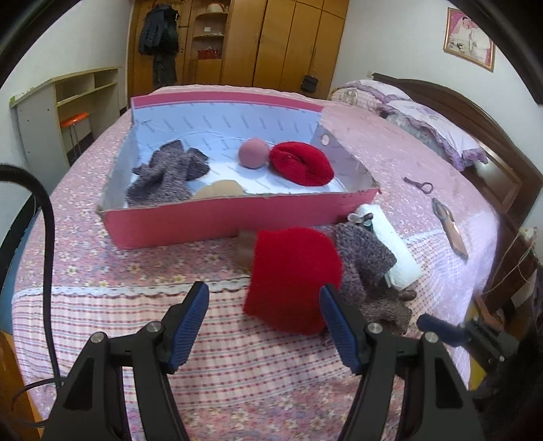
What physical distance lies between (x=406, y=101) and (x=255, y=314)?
1589 millimetres

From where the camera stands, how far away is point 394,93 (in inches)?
39.89

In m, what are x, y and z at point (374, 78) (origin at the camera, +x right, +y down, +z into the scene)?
(1.252, -1.714, 1.594)

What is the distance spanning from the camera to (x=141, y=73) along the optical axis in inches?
77.27

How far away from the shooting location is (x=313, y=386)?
119 mm

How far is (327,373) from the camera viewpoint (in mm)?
126

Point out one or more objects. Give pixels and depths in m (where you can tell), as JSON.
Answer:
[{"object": "red hat", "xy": [302, 163], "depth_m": 0.242}, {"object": "pink ball", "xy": [253, 153], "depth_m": 0.236}, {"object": "folded white towel", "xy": [397, 251]}, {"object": "red cloth", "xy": [292, 278], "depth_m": 0.132}, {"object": "pink box", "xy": [238, 221], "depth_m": 0.169}, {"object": "black cable", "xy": [47, 216]}]

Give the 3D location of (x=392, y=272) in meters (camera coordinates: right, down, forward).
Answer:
(0.120, 0.037, 0.162)

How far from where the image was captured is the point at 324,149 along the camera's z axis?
0.956 ft

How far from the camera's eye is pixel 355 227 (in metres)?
0.15

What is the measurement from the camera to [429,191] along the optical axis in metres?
0.37

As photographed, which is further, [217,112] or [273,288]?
[217,112]

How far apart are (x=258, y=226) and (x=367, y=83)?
1.76m

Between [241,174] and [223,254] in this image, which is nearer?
[223,254]

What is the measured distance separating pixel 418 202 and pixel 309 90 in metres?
2.75

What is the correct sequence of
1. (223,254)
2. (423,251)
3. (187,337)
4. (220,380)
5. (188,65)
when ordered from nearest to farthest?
(187,337) → (220,380) → (223,254) → (423,251) → (188,65)

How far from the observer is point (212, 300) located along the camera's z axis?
0.15 m

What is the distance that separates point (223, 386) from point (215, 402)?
1.4 cm
